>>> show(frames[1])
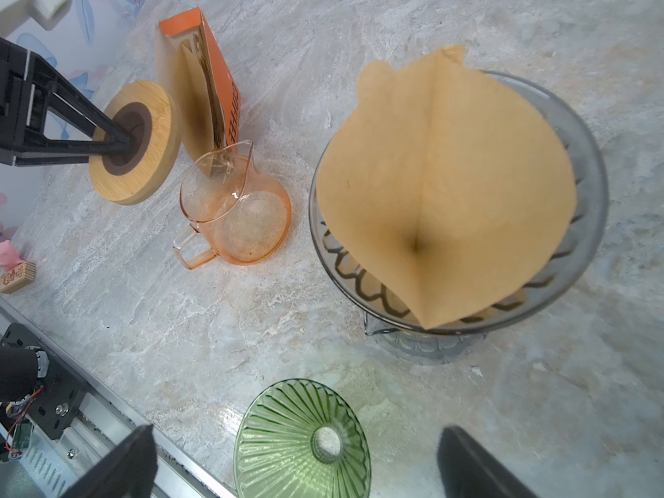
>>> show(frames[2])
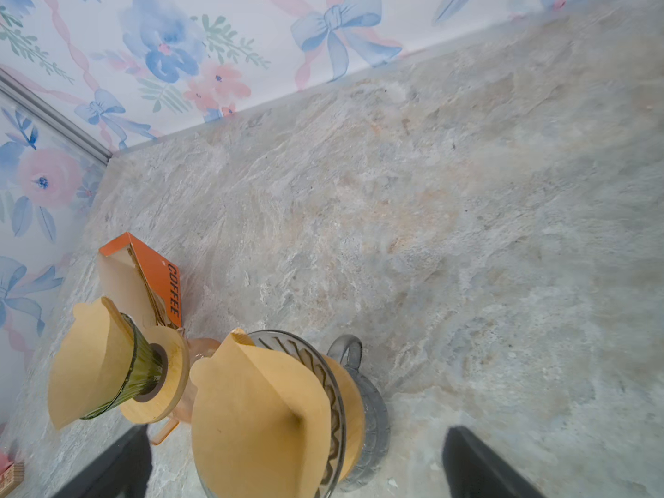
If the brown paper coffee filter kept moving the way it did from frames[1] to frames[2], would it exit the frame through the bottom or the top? the bottom
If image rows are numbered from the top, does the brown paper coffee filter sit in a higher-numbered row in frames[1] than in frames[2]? no
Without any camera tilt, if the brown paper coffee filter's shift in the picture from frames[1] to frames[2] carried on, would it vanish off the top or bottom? bottom
